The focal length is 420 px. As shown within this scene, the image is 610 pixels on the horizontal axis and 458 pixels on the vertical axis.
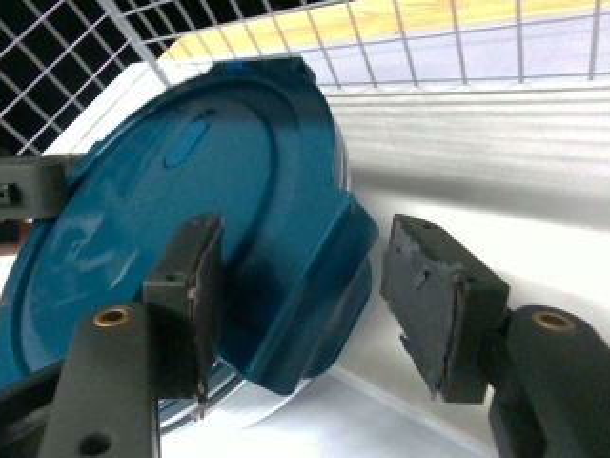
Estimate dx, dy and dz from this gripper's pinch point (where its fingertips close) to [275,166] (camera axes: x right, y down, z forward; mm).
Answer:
(-8, -27, 25)

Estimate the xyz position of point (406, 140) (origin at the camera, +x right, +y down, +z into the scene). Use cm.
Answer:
(5.0, -4.4, 21.1)

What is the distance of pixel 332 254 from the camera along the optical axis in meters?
0.113

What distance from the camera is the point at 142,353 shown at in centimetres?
5.8

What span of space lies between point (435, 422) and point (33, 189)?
0.599 feet

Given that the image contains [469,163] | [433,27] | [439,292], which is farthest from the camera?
[433,27]

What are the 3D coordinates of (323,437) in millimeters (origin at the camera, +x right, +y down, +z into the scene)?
(6, 77, 153)

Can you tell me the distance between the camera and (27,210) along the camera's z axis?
174 mm

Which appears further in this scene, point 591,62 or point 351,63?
point 351,63

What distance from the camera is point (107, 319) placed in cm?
6.6

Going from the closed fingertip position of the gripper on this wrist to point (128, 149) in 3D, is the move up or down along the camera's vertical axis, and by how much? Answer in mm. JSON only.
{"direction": "up", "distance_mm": 45}

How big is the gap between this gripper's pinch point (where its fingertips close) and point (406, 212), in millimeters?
86

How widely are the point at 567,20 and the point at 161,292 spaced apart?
24.5 cm

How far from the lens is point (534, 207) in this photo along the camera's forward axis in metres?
0.162

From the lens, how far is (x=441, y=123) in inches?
8.22

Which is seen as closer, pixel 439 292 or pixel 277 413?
pixel 439 292

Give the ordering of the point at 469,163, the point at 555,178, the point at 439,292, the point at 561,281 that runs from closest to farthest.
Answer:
the point at 439,292
the point at 561,281
the point at 555,178
the point at 469,163

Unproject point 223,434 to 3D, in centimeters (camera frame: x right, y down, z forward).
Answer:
(-3.4, 8.5, 16.8)

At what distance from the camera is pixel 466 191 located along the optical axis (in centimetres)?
17.8

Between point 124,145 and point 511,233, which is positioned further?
point 124,145

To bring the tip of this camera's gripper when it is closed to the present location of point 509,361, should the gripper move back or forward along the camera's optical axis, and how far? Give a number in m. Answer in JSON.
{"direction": "back", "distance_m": 0.047}

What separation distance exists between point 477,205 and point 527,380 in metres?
0.121

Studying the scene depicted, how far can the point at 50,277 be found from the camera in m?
0.166

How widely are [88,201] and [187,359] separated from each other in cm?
14.4

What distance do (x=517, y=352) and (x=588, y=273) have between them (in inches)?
3.69

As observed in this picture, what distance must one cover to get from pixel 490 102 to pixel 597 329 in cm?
11.6

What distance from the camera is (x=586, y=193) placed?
157mm
